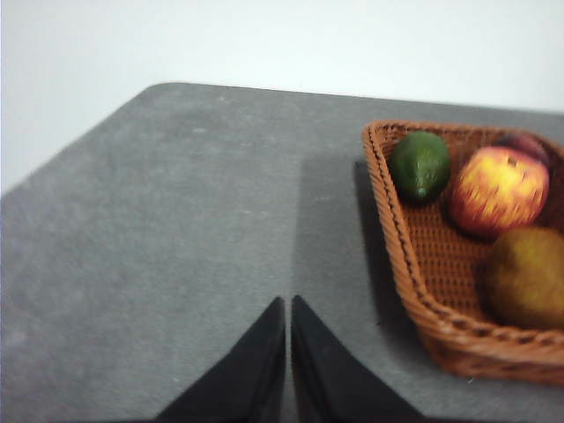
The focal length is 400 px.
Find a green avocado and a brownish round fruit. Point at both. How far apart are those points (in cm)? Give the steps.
Green avocado: at (420, 165), depth: about 35.7 cm
Brownish round fruit: at (526, 278), depth: about 24.3 cm
Difference across the image: about 8.6 cm
Depth difference = 35.7 - 24.3 = 11.4 cm
Distance = sqrt(difference across the image^2 + depth difference^2) = sqrt(8.6^2 + 11.4^2) = 14.3 cm
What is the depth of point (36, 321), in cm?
25.2
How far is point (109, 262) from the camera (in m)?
0.303
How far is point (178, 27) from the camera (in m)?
0.657
